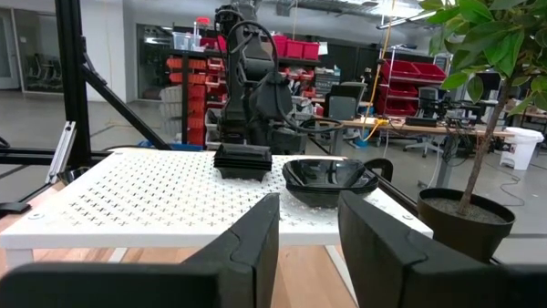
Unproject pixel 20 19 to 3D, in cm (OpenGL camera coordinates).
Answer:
(-335.2, 178.2, -391.6)

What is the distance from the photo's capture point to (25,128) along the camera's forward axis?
294.1 cm

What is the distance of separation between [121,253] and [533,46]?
0.533 m

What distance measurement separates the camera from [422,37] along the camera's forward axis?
13.948 ft

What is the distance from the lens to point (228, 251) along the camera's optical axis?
0.063m

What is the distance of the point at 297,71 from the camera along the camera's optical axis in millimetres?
2113

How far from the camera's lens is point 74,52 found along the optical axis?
1.952 ft

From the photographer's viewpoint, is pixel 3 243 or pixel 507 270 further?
pixel 3 243

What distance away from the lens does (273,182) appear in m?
0.328

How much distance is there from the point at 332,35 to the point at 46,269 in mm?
4560

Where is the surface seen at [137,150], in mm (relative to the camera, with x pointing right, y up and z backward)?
(-180, 4, -391)

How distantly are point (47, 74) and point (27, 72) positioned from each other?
0.230m

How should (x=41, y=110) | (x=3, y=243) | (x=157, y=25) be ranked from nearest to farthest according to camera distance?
1. (x=3, y=243)
2. (x=41, y=110)
3. (x=157, y=25)

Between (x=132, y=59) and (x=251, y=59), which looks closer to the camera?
(x=251, y=59)

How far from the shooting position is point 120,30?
4.279m

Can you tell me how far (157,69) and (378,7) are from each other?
336.3 centimetres

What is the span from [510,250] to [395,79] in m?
2.126

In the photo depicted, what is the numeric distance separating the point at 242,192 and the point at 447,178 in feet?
9.224

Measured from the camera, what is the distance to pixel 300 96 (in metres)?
2.197

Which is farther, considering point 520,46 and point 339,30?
point 339,30

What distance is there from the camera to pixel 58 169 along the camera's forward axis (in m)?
0.594

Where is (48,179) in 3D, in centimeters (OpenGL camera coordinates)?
(-44.2, -4.9, -58.1)

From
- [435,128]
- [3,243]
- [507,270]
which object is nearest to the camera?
[507,270]
